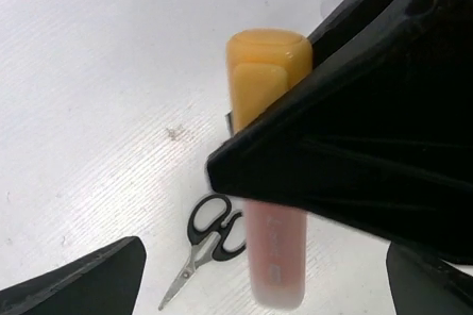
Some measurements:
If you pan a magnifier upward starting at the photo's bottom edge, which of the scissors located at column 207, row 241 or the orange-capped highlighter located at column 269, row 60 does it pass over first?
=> The scissors
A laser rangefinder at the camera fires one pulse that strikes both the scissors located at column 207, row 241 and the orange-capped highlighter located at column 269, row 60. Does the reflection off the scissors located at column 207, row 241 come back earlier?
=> No
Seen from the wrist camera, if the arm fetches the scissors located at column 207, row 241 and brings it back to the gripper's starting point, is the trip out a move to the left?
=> Yes
